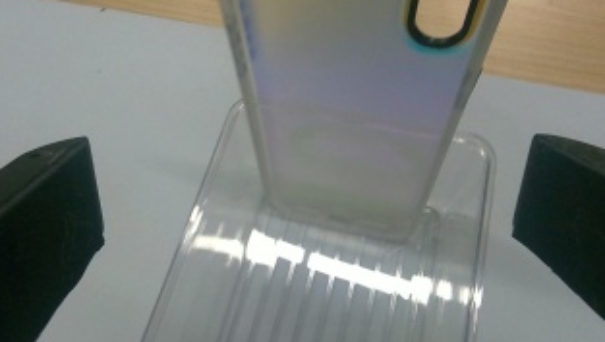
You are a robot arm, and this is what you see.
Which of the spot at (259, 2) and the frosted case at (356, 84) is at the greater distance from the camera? The frosted case at (356, 84).
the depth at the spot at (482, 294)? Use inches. Roughly 7.8 inches.
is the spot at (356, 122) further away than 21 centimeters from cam No.
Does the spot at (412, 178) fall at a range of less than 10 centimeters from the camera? No.
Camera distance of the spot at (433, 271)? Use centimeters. Roughly 20.4 centimeters.
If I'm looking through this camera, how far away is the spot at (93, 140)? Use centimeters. Roughly 25.4 centimeters.
